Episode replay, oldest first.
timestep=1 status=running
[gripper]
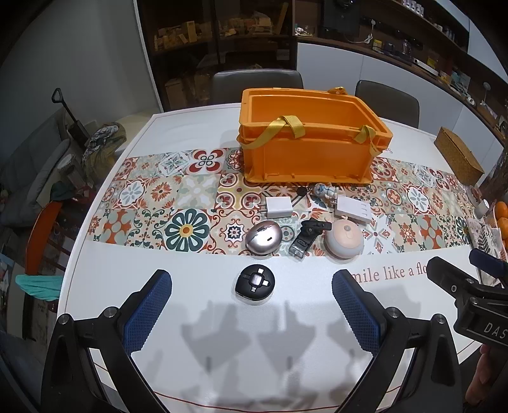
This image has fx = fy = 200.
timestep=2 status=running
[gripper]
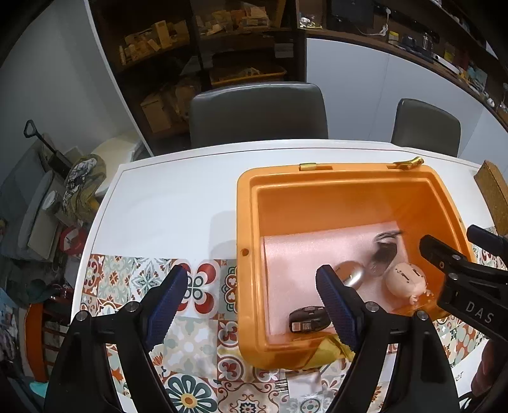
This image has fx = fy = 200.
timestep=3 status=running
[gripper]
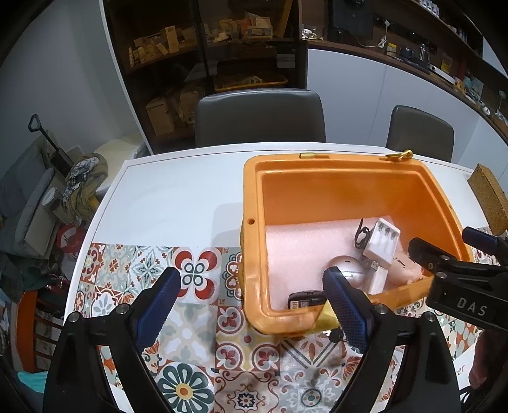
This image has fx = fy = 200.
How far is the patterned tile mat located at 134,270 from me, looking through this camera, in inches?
12.3 inches

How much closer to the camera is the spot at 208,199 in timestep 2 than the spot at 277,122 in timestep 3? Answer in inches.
4.9 inches

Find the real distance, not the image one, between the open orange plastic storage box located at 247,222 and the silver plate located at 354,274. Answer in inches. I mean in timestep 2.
6.9 inches

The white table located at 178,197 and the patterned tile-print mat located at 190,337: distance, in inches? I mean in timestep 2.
11.0 inches

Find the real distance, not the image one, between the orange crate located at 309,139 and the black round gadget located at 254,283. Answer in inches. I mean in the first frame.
9.8 inches

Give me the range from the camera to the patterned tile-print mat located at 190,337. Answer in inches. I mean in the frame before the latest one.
9.9 inches

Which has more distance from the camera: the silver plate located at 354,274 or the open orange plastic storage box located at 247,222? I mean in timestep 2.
the silver plate

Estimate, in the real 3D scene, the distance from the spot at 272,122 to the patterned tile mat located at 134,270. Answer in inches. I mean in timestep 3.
20.0 inches

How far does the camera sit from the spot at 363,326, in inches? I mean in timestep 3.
2.4 inches

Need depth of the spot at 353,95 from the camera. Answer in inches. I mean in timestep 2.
26.2 inches

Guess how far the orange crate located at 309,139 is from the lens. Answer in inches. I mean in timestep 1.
12.1 inches

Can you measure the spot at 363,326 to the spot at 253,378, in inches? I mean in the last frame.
9.2 inches

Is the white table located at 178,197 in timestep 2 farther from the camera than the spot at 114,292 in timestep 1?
yep

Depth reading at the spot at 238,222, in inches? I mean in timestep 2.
7.1 inches

